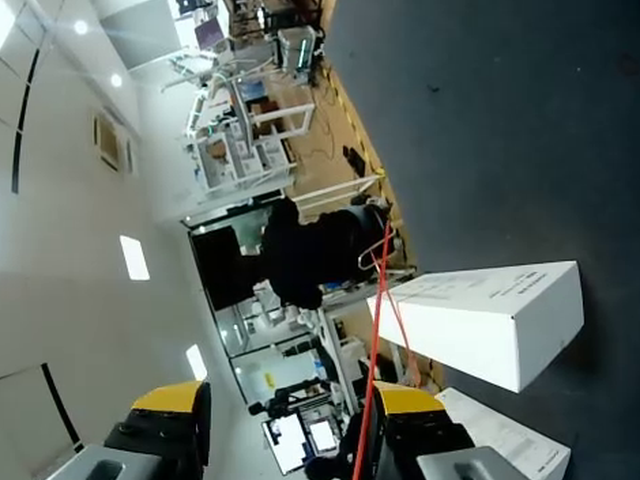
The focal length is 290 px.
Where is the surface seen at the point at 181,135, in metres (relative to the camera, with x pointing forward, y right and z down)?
(4.323, -2.329, -1.866)

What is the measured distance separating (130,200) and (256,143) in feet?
7.000

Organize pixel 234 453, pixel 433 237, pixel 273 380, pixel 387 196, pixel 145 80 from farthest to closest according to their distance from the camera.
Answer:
pixel 273 380 → pixel 145 80 → pixel 234 453 → pixel 387 196 → pixel 433 237

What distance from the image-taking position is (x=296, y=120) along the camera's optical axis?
11.594 feet

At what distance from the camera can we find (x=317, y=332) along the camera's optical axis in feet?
6.221

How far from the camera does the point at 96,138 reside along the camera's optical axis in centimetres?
266.9

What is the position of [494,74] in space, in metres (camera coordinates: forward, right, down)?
(0.198, 0.167, -0.156)

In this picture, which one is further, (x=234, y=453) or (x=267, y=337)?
(x=267, y=337)

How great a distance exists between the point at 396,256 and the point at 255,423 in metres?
4.426

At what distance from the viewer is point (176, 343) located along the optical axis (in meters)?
3.733

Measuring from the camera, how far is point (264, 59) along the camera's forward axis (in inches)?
87.47

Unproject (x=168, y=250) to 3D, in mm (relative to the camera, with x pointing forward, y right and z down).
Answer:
(4701, -2746, 165)

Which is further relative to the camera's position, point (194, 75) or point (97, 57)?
point (97, 57)

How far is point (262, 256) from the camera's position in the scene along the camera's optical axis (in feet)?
5.268

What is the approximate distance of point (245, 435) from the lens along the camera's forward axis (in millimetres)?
4101

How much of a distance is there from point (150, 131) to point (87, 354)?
13.733ft

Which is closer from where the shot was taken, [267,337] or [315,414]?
[315,414]

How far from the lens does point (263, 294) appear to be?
297.1 centimetres

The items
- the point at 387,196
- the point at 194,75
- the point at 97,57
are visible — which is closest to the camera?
the point at 387,196

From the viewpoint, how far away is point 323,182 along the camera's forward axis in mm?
3453

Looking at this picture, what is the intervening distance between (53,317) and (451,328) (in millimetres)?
2398

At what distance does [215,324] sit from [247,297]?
13.100 feet

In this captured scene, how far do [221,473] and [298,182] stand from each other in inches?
186.87
